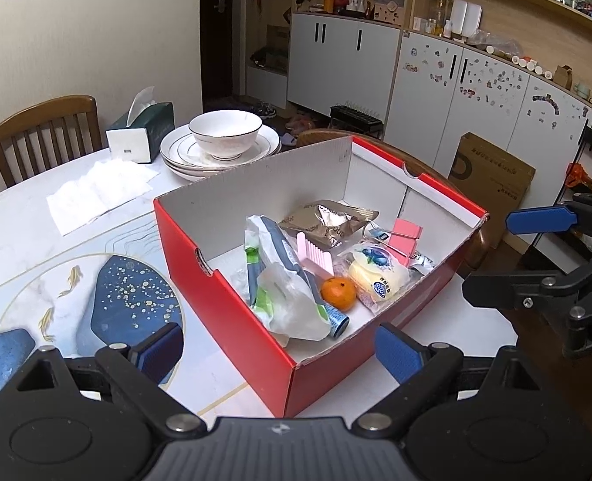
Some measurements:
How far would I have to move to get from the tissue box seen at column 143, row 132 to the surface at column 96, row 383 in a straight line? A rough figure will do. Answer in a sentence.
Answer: It's about 52 centimeters.
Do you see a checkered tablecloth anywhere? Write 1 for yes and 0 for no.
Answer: 0
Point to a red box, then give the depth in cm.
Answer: column 235, row 306, 21 centimeters
